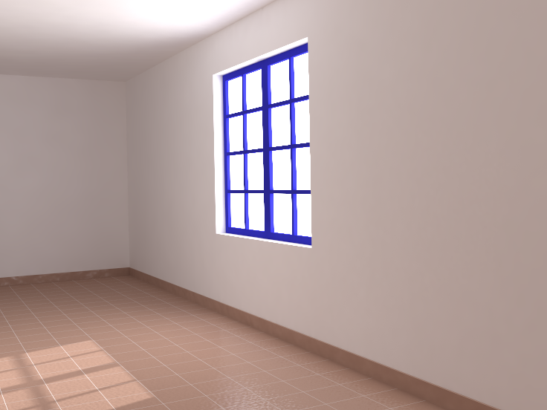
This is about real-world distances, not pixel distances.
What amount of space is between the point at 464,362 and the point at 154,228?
16.6 ft

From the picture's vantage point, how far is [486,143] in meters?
3.00

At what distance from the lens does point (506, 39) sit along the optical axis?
2.86 m

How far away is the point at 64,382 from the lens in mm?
4010

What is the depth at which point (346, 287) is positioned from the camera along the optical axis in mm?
4099

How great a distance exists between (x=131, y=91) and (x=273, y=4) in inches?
155

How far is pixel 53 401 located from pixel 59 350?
46.5 inches

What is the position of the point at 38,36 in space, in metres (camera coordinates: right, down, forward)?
(-2.08, -1.50, 5.95)

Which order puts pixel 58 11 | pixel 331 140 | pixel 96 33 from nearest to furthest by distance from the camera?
pixel 331 140
pixel 58 11
pixel 96 33

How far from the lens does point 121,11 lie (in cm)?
512

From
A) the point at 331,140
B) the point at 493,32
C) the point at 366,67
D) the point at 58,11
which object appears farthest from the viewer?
the point at 58,11

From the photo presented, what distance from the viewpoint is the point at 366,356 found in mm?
3938

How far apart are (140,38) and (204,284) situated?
2.35 meters

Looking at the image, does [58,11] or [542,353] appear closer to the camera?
[542,353]

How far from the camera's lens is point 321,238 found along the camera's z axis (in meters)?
4.35

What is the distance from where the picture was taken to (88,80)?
8.41 metres

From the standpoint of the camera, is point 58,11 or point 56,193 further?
point 56,193

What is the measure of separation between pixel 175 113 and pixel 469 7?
14.2ft

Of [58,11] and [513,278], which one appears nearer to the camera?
[513,278]

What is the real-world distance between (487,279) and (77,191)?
6378 mm

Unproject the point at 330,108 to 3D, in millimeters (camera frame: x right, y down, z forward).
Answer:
(365, -618, 4201)

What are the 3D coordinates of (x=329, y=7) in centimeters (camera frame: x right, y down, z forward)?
(36, -126, 417)

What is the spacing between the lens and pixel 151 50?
21.6 ft
